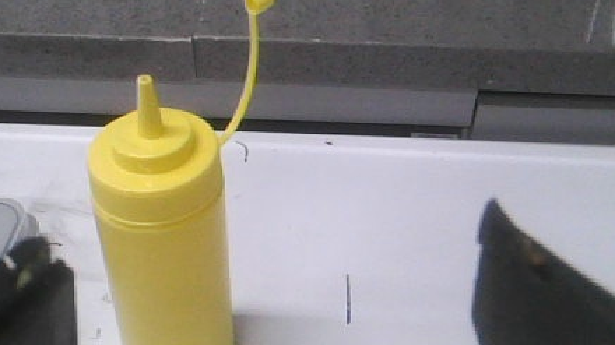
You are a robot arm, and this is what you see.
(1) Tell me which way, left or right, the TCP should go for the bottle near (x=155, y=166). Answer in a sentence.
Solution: Horizontally, the bottle near (x=155, y=166) is offset from the gripper to the left.
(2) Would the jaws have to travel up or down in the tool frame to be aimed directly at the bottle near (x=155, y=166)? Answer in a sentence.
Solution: For pointing at the bottle near (x=155, y=166), the required vertical shift in the tool frame is down.
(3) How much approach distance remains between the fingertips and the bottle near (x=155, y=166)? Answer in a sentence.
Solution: Along the tool axis, the bottle near (x=155, y=166) sits beyond the tool tip by 166 mm.
